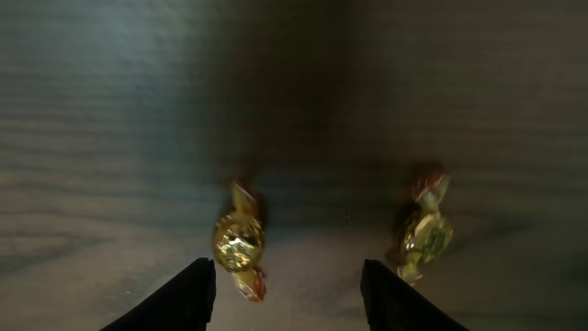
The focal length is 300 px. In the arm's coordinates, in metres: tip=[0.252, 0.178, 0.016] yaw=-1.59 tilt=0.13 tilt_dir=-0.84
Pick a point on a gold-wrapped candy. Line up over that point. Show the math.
Gold-wrapped candy: pixel (237, 237)
Spot straight below the gripper: (287, 213)
Gap right in the picture ≈ -0.020 m
Gap up in the picture ≈ -0.001 m
Picture right, in the arm's axes = (cos(yaw), sin(yaw)) = (cos(-1.59), sin(-1.59)) = (-0.019, -1.000)
Picture up, in the arm's axes = (-sin(yaw), cos(yaw)) = (1.000, -0.019)
Move = gap right × picture right + gap up × picture up = -0.020 × (-0.019, -1.000) + (-0.001) × (1.000, -0.019) = (-0.001, 0.020) m
Goal = tip + move = (0.252, 0.178) + (-0.001, 0.020) = (0.251, 0.198) m
Distance to move = √((-0.001)² + 0.020²) = 0.02002 m
Lined up already (within 0.02 m)? 0.02002 ≥ 0.02, so no
